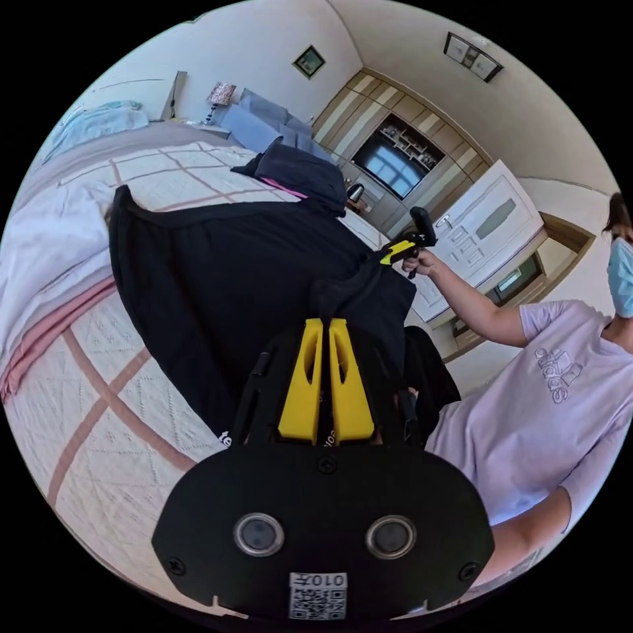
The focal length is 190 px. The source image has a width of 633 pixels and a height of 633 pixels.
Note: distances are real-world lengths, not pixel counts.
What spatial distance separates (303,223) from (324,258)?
11.3cm

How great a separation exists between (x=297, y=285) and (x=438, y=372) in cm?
50.3

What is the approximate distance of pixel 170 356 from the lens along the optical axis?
4.31 inches

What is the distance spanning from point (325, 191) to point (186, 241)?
19.77 inches

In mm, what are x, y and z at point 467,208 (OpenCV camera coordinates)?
(1538, -1133, 1332)

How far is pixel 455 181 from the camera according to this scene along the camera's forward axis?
2.147 meters

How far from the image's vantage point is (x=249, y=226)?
0.903ft

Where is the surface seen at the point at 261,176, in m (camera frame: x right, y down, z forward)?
(-0.165, -0.420, 0.455)

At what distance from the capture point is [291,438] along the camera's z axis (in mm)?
59

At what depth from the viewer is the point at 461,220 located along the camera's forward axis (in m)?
1.429

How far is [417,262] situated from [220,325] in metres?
0.456

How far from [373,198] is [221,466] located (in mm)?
3750

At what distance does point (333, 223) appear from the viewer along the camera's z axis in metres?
0.485

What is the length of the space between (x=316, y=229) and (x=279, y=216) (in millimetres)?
92

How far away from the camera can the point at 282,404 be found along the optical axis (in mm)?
70

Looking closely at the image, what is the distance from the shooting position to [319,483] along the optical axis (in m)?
0.040

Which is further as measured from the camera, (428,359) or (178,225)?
(428,359)

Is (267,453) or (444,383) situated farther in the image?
(444,383)

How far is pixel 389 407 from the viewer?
0.217ft

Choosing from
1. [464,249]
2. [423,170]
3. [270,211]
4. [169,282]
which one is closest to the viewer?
[169,282]

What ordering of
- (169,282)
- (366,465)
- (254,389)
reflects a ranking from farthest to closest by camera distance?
(169,282) > (254,389) > (366,465)

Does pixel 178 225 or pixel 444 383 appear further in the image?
pixel 444 383

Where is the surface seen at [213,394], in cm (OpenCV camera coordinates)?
(-7.4, 5.5, 11.4)
